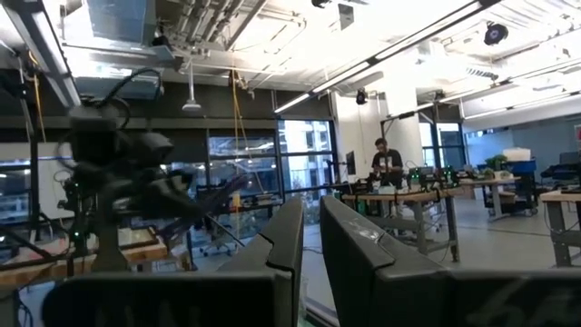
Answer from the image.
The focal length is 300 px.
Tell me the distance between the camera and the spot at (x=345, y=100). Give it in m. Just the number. 5.32
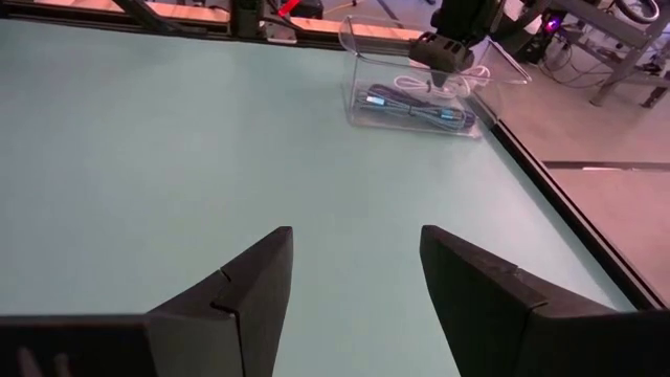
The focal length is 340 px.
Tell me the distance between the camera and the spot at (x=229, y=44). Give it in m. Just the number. 0.57
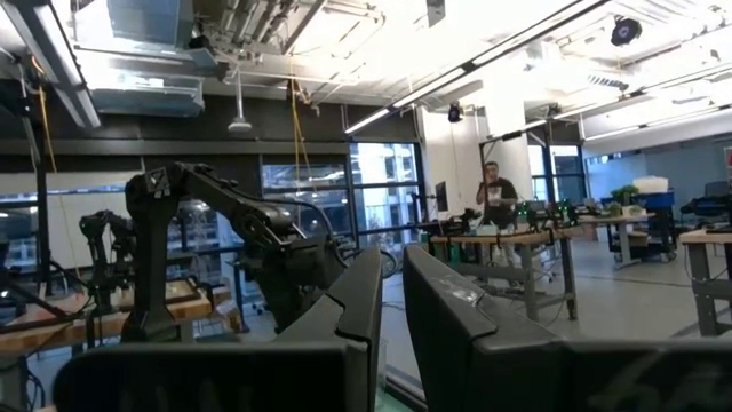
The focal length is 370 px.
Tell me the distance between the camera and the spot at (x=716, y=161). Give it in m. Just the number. 4.51
